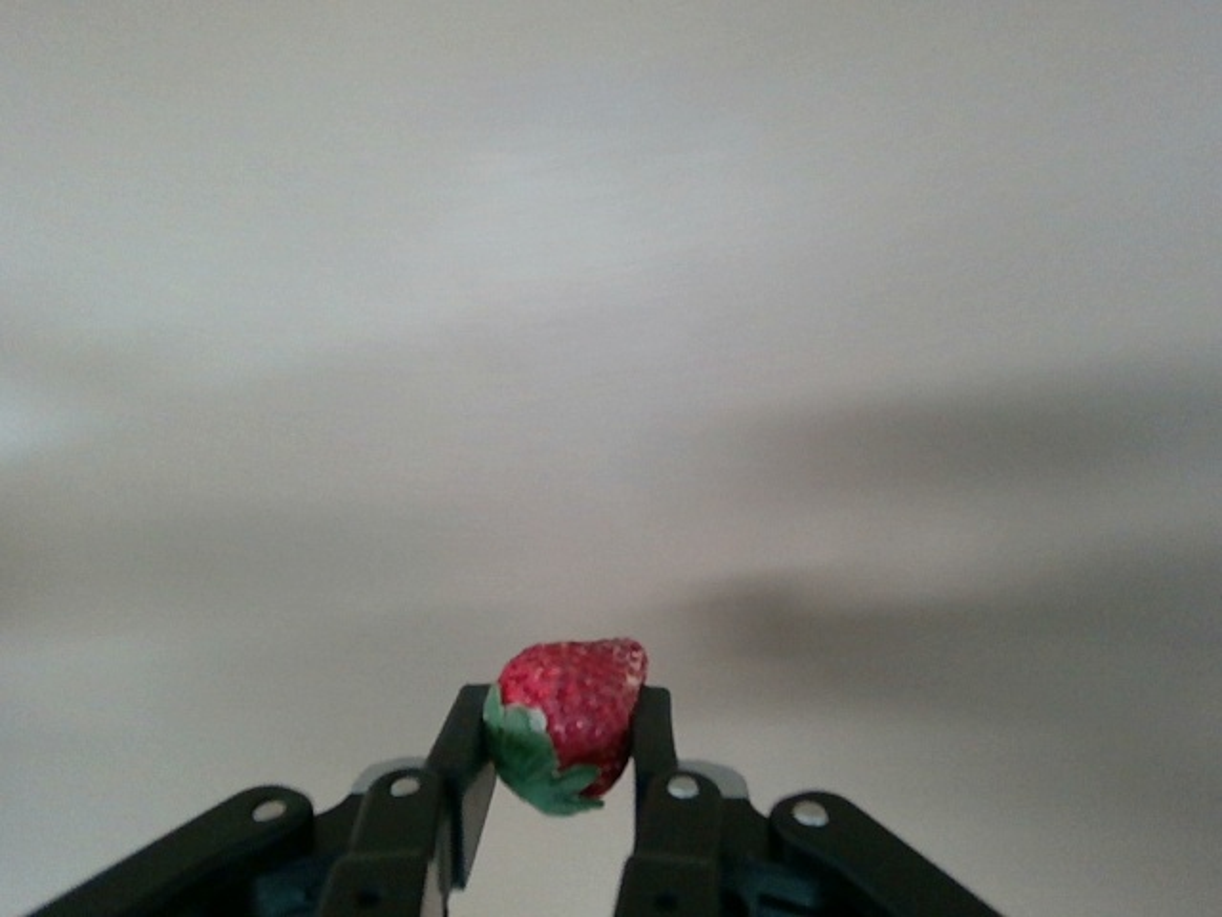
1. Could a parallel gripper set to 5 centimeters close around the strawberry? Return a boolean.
True
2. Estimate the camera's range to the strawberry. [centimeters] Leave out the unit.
14.0
